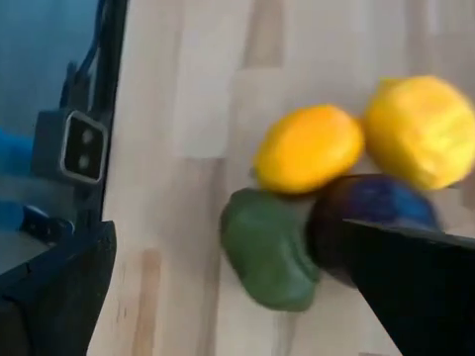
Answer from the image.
From the camera's view, relative to the yellow lemon, the orange-yellow fruit at (308, 148) is on the left.
The sideways direction that takes the gripper away from the dark purple plum is left.
The yellow lemon is the target; the vertical direction the dark purple plum needs to travel in the image is up.
